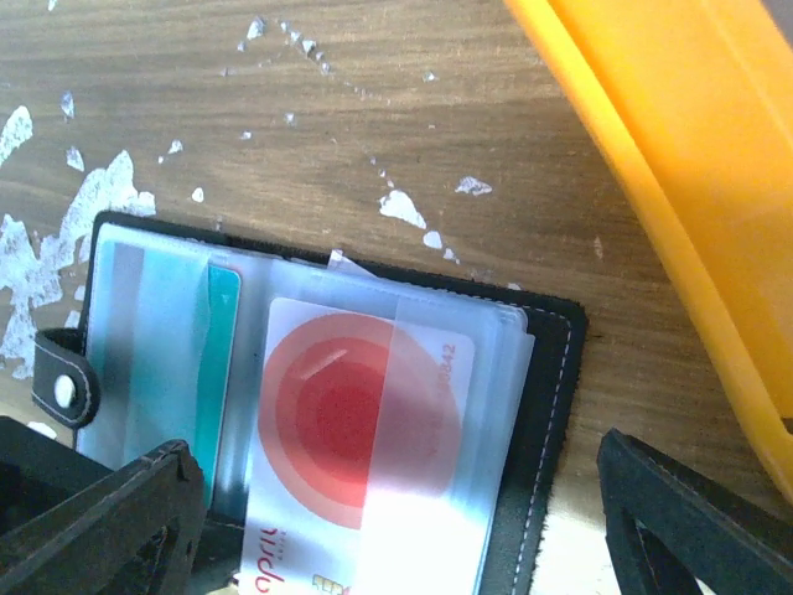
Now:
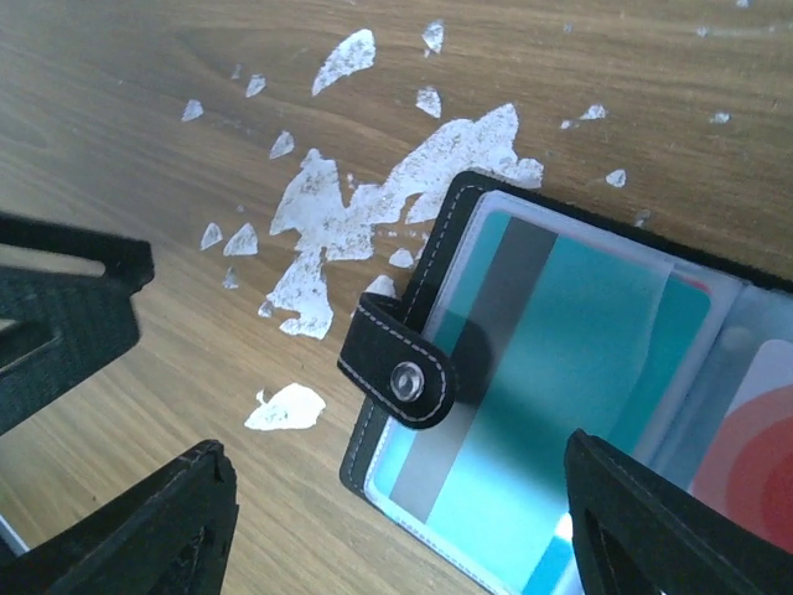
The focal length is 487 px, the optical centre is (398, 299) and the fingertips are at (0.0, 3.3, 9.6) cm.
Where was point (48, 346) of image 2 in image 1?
out of view
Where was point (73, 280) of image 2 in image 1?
out of view
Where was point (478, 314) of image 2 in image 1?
[111, 325]
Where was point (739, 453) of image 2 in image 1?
[276, 389]
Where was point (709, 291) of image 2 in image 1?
[238, 271]
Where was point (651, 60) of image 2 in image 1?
[199, 99]
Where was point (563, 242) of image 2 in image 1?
[148, 255]
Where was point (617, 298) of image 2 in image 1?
[183, 291]
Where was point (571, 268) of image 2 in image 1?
[156, 274]
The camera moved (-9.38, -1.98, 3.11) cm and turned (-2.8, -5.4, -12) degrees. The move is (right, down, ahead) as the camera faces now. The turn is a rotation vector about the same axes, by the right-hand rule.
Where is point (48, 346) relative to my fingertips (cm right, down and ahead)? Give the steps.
Same point in image 1: out of view, so can't triangulate
Estimated depth ≈ 10.0 cm
Right of the camera = (x - centre x) * depth / focal length = (48 - 398) * 10.0 / 487 = -7.2 cm
Down from the camera = (y - centre y) * depth / focal length = (346 - 299) * 10.0 / 487 = 1.0 cm
Offset = (right, down, depth) - fingertips = (-7.2, 1.0, 10.0) - (0.0, 3.3, 9.6) = (-7.2, -2.3, 0.4) cm
Is that point where the fingertips would close? no
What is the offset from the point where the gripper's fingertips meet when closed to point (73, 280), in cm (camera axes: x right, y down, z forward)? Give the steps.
Same point in image 1: out of view, so can't triangulate
Estimated depth ≈ 10.1 cm
Right of the camera = (x - centre x) * depth / focal length = (73 - 398) * 10.1 / 487 = -6.7 cm
Down from the camera = (y - centre y) * depth / focal length = (280 - 299) * 10.1 / 487 = -0.4 cm
Offset = (right, down, depth) - fingertips = (-6.7, -0.4, 10.1) - (0.0, 3.3, 9.6) = (-6.7, -3.7, 0.5) cm
Is that point where the fingertips would close? no
